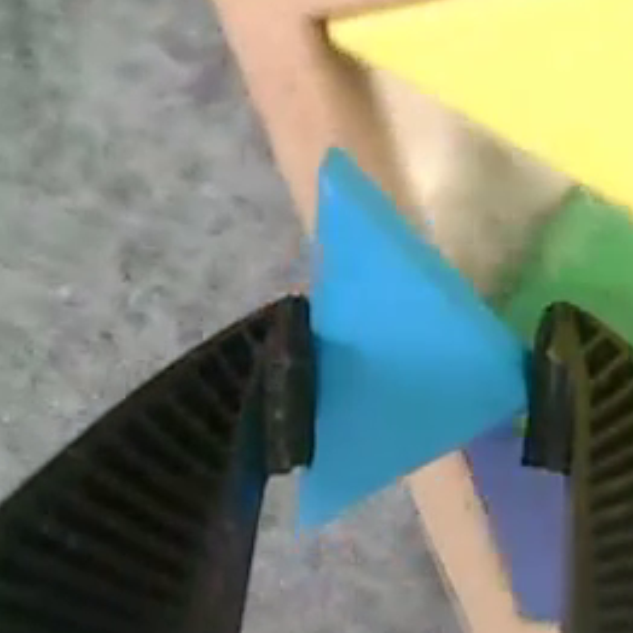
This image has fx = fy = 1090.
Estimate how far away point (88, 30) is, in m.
0.14
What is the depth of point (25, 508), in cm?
9.1
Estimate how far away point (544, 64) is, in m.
0.12
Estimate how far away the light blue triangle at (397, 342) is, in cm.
12.8
